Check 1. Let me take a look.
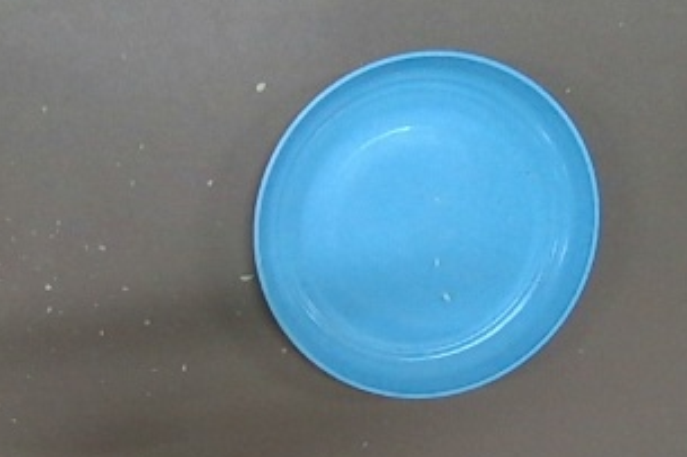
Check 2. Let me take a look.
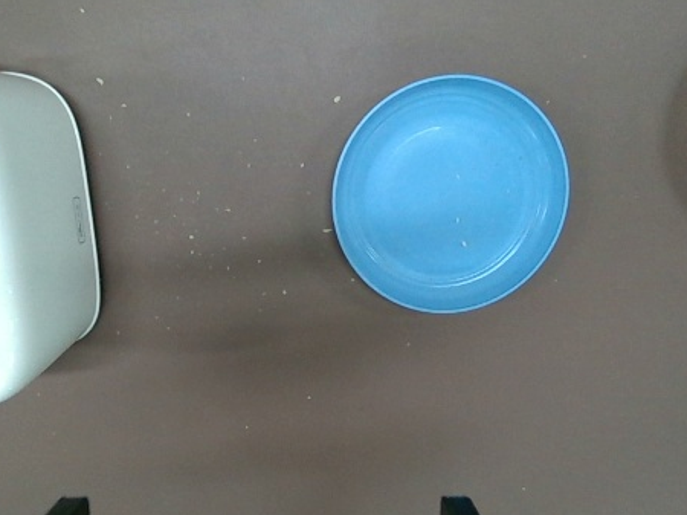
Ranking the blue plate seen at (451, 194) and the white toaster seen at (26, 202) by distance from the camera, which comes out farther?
blue plate
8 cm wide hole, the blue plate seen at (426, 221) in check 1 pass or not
No
